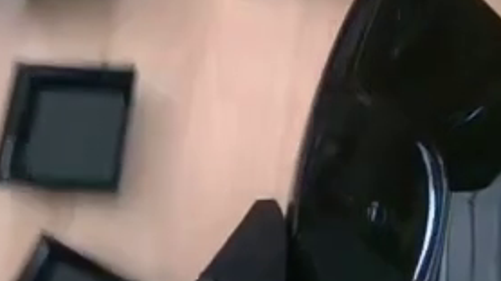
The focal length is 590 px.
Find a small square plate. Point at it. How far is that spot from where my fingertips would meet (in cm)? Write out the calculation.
Where the fingertips would meet: at (284, 242), depth: about 10.9 cm
Small square plate: at (69, 108), depth: about 28.4 cm
Ahead = object depth - fingertip depth = 28.4 - 10.9 = 17.5 cm
Right of the fingertips: about -8.7 cm
Down from the fingertips: about -3.5 cm
Distance = sqrt(ahead^2 + right^2 + down^2) = sqrt(17.5^2 + (-8.7)^2 + (-3.5)^2) = 19.9 cm
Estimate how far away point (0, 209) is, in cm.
28.0
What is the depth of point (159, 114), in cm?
28.5
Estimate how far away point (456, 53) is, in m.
0.131
